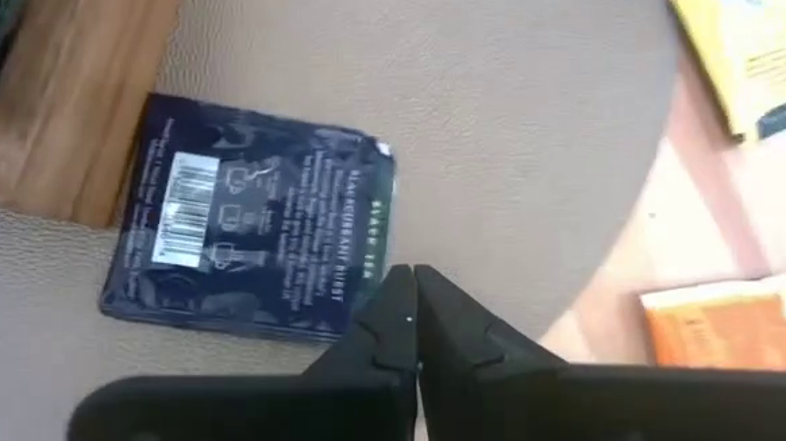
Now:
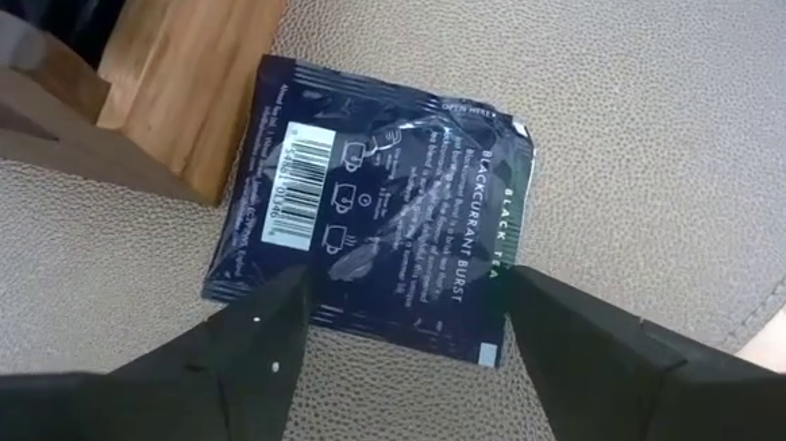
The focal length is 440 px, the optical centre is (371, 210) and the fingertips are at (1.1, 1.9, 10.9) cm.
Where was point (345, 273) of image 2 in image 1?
[234, 284]
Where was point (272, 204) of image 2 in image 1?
[161, 226]
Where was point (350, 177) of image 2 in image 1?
[234, 198]
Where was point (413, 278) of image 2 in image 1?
[297, 284]
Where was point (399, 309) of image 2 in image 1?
[286, 313]
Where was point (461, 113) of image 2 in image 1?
[330, 139]
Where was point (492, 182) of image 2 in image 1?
[360, 196]
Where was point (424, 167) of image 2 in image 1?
[301, 187]
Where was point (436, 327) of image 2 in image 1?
[320, 326]
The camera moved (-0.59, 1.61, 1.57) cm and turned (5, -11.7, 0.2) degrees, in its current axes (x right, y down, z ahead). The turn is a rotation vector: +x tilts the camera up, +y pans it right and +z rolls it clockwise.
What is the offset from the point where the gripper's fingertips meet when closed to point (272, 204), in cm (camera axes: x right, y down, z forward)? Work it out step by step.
Same point in image 1: (161, 226)
Lens distortion: small
Without the rotation = (161, 226) rotated by (-5, 11.7, -0.2) degrees = (262, 263)
Shift in y = 263 − 204 = 59 px
Pixels from centre = 263 − 210 = 53 px
Depth = (focal length × move down − pixels from centre × move ahead) ÷ shift = (440 × 1.61 − 53 × 1.57) ÷ 59 = (708.4 − 83.21) ÷ 59 = 625.19 ÷ 59 = 10.6 cm
Right of the camera = (x − centre x) × depth ÷ focal length = (272 − 371) × 10.6 ÷ 440 = -2.4 cm
Down from the camera = (y − centre y) × depth ÷ focal length = (204 − 210) × 10.6 ÷ 440 = -0.1 cm
From the fingertips = (right, down, depth) − fingertips = (-2.4, -0.1, 10.6) − (1.1, 1.9, 10.9) = (-3.5, -2.0, -0.3) cm
Would the fingertips close on that exact spot? no
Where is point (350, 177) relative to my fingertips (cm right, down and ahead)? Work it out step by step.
Same point in image 1: (234, 198)
Lens distortion: small
Without the rotation = (234, 198) rotated by (-5, 11.7, -0.2) degrees = (328, 237)
Shift in y = 237 − 177 = 60 px
Pixels from centre = 237 − 210 = 27 px
Depth = (focal length × move down − pixels from centre × move ahead) ÷ shift = (440 × 1.61 − 27 × 1.57) ÷ 60 = (708.4 − 42.39) ÷ 60 = 666.01 ÷ 60 = 11.1 cm
Right of the camera = (x − centre x) × depth ÷ focal length = (350 − 371) × 11.1 ÷ 440 = -0.5 cm
Down from the camera = (y − centre y) × depth ÷ focal length = (177 − 210) × 11.1 ÷ 440 = -0.8 cm
From the fingertips = (right, down, depth) − fingertips = (-0.5, -0.8, 11.1) − (1.1, 1.9, 10.9) = (-1.6, -2.7, 0.2) cm
Would the fingertips close on that exact spot? no
